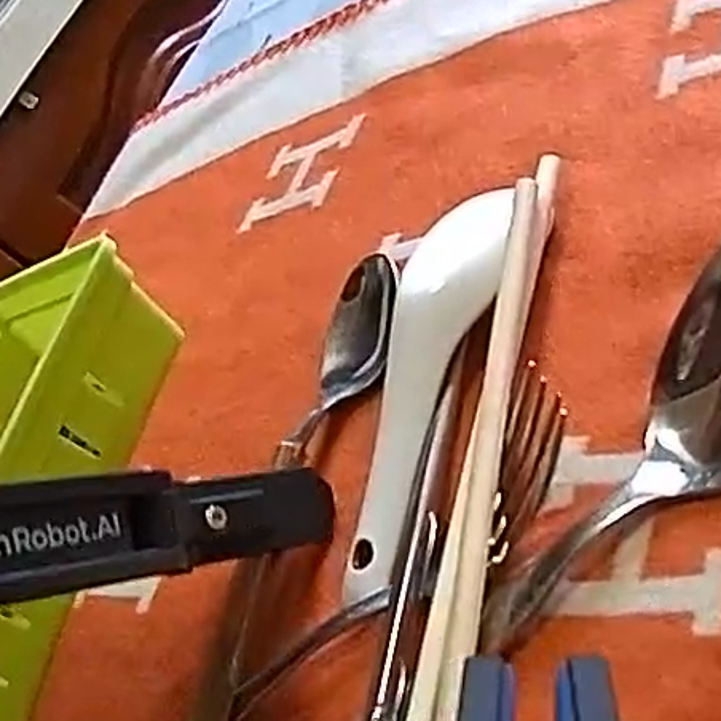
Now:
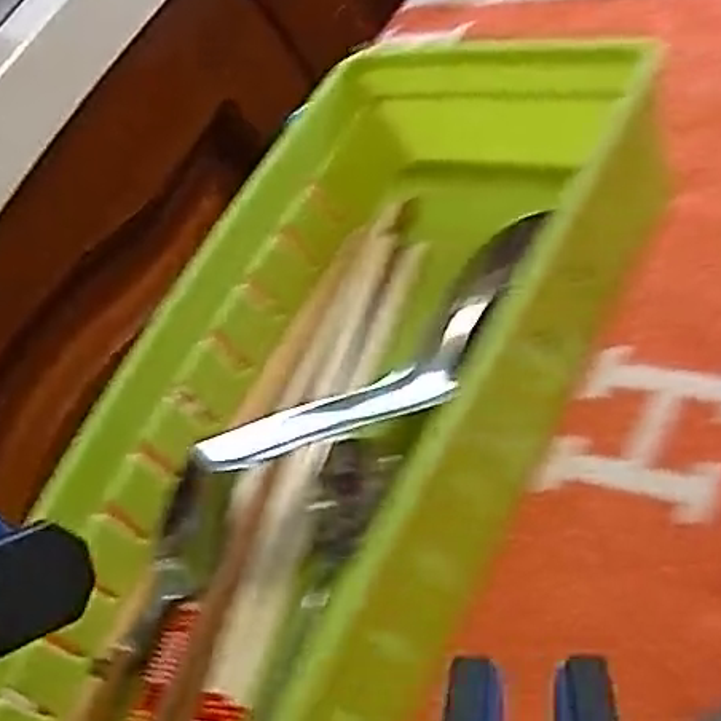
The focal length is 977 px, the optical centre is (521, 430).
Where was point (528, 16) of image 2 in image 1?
[139, 211]
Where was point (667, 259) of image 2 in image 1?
[167, 400]
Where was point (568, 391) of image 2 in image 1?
hidden
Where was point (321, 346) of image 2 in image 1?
out of view
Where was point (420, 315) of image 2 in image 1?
hidden
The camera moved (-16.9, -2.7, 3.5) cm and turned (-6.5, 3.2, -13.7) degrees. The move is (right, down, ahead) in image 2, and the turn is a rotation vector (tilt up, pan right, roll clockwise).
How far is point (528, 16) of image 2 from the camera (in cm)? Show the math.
In image 1: (139, 211)
Lens distortion: too large to triangulate
Depth by eye: about 36.6 cm
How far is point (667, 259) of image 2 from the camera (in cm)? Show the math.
In image 1: (167, 400)
Lens distortion: too large to triangulate
Depth by eye: about 27.0 cm
